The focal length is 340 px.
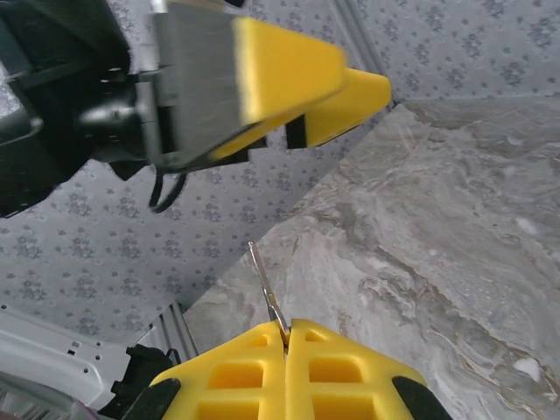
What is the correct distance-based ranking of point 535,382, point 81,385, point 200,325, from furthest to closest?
point 200,325 > point 81,385 > point 535,382

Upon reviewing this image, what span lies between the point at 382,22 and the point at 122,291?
809 millimetres

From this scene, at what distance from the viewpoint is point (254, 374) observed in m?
0.07

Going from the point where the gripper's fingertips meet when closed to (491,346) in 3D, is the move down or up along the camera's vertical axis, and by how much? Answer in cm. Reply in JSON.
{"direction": "down", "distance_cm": 10.5}

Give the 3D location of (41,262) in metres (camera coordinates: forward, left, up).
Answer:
(0.638, 0.452, -0.097)

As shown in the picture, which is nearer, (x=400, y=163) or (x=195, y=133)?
(x=195, y=133)

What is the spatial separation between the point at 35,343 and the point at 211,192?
0.44 metres

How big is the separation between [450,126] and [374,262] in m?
0.33

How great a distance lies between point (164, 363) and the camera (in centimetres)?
45.8

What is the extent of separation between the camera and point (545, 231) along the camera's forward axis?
1.319 ft

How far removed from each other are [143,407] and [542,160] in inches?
22.89

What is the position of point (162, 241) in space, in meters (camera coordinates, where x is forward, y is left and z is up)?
(0.732, 0.255, -0.066)

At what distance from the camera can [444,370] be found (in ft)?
1.17

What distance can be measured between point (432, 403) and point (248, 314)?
0.57 metres

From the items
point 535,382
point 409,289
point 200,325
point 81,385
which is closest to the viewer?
point 535,382

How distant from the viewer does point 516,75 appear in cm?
59.9

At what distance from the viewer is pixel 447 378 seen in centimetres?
35.1

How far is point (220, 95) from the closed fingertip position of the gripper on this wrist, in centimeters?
8.2

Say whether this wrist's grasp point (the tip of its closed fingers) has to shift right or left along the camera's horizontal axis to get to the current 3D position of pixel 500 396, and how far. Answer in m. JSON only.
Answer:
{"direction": "right", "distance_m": 0.203}

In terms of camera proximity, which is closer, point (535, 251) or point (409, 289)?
point (535, 251)

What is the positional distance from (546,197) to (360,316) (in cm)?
28.4

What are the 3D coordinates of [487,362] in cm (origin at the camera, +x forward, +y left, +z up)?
(34.0, -20.8, -15.3)

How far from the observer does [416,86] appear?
802mm

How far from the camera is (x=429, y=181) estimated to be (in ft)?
1.90

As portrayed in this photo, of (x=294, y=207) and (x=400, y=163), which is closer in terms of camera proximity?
(x=400, y=163)

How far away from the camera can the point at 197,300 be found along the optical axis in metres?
0.73

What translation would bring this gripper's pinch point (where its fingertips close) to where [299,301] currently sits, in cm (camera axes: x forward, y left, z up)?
(45.9, -2.9, -11.2)
